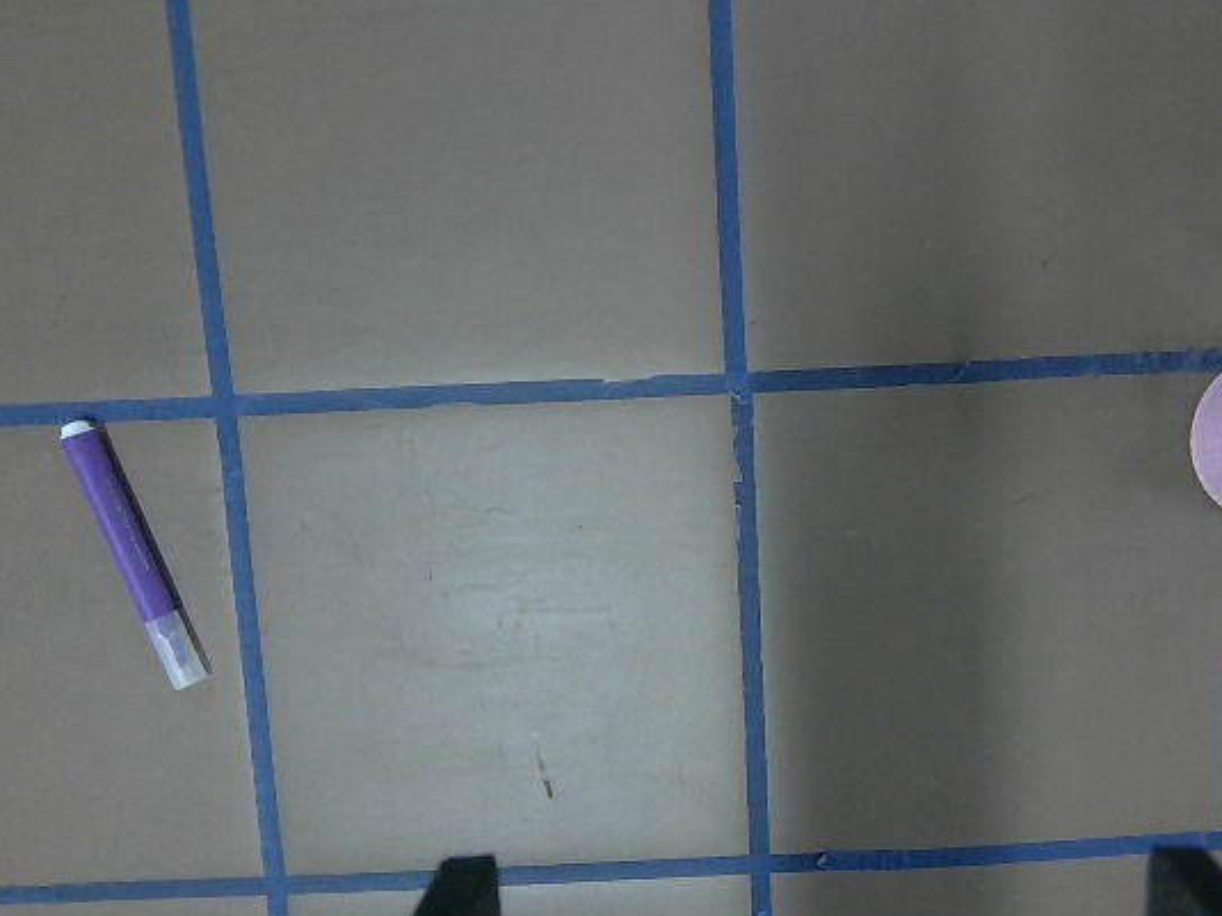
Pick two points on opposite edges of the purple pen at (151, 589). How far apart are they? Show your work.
Physical size ≈ 13.5 cm
Opposite edges: (74, 421), (194, 682)
Size in the image = √((194 − 74)² + (682 − 421)²) = 287 px
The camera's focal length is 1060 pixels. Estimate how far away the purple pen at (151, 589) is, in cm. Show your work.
Depth = focal length × physical size / size in the image = 1060 × 13.5 / 287 = 49.9 cm
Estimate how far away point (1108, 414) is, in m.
0.496
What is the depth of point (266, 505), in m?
0.503
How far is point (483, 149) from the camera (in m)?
0.480
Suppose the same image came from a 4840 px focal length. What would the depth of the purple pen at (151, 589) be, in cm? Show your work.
Depth = focal length × physical size / size in the image = 4840 × 13.5 / 287 = 227.7 cm
